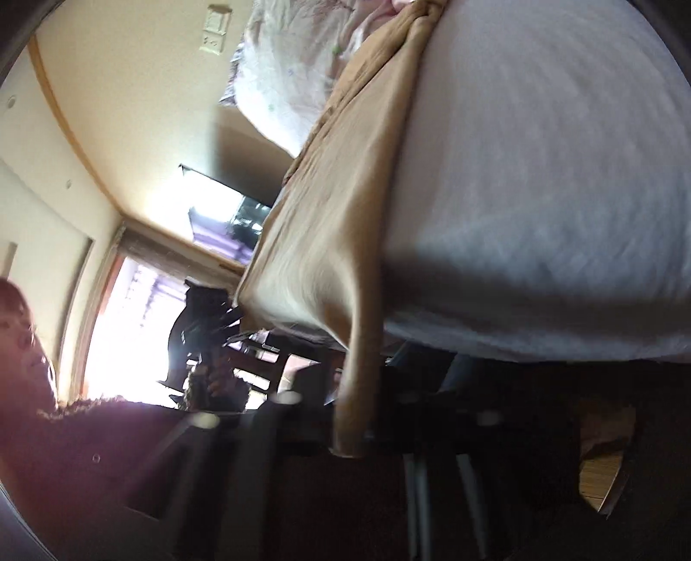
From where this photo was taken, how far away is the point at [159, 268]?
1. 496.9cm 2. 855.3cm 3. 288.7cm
3

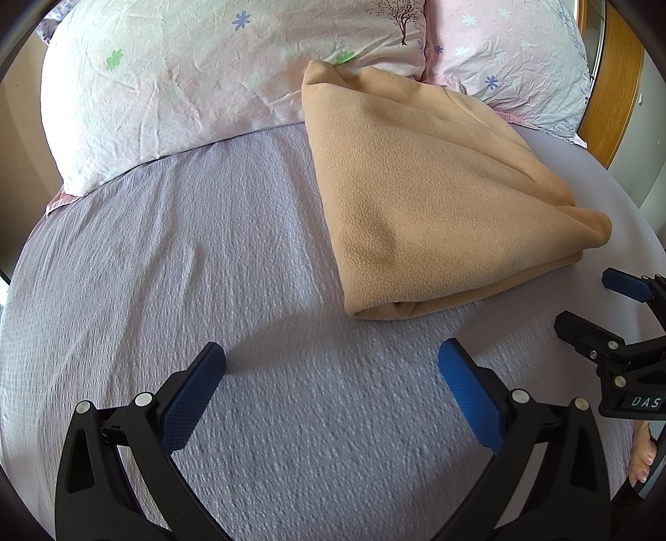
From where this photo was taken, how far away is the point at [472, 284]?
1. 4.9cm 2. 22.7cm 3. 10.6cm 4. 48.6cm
3

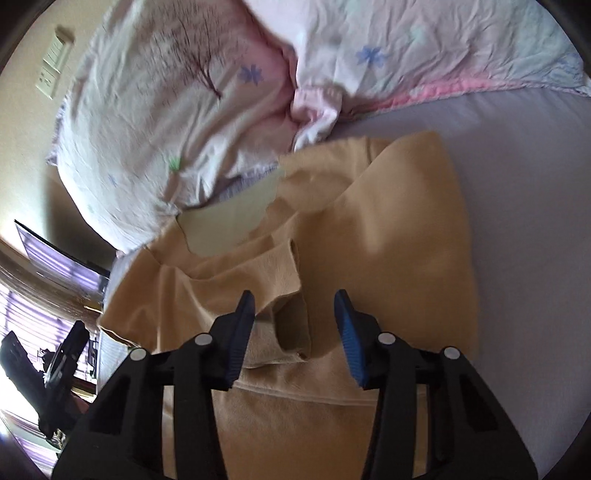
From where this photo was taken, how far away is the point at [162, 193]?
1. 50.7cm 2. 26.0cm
2

